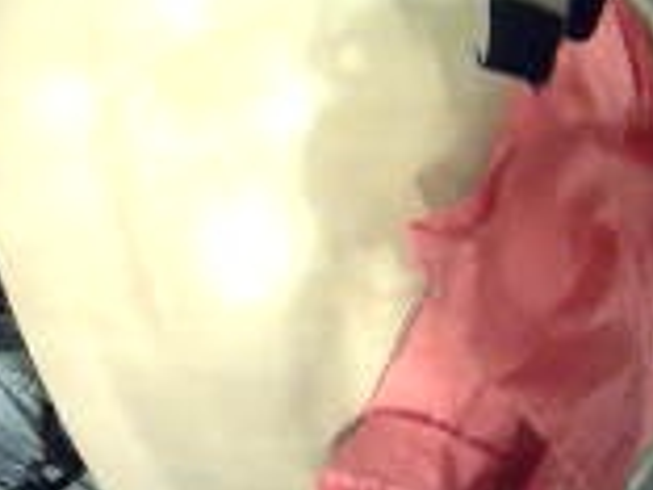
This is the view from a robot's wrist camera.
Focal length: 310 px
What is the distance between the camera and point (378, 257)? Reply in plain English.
Looking through the camera, point (378, 257) is about 16.1 centimetres away.
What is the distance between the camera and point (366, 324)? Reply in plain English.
Looking through the camera, point (366, 324) is about 17.1 centimetres away.
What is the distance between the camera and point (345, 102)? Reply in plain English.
Looking through the camera, point (345, 102) is about 14.1 centimetres away.
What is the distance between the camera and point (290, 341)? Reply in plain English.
Looking through the camera, point (290, 341) is about 17.6 centimetres away.
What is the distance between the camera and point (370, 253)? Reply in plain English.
Looking through the camera, point (370, 253) is about 16.1 centimetres away.
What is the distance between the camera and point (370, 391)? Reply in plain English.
Looking through the camera, point (370, 391) is about 18.4 centimetres away.
